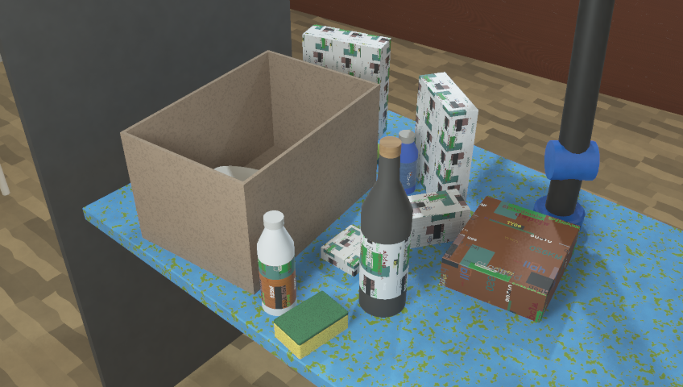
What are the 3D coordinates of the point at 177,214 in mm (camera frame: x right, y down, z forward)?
(-270, 34, 1146)

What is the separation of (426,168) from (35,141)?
29.40 inches

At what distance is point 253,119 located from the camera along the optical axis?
55.31 inches

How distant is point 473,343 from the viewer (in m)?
1.05

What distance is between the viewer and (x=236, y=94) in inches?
52.45

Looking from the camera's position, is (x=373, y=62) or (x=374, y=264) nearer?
(x=374, y=264)

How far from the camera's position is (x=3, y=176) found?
2.64 metres

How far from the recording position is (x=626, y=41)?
10.432 feet

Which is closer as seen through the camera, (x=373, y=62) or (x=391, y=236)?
(x=391, y=236)

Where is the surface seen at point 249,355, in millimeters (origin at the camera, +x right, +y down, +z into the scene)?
(-271, 477, 2044)

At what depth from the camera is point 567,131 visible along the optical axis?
3.836 feet

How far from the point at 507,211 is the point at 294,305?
411 millimetres

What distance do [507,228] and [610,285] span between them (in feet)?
0.63

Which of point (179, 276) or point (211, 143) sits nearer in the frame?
point (179, 276)

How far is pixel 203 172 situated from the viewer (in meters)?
1.05

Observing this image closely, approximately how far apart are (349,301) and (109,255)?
2.316 ft

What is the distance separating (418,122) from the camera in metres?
1.35

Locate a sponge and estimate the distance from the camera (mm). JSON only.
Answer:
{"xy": [311, 324], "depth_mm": 1035}
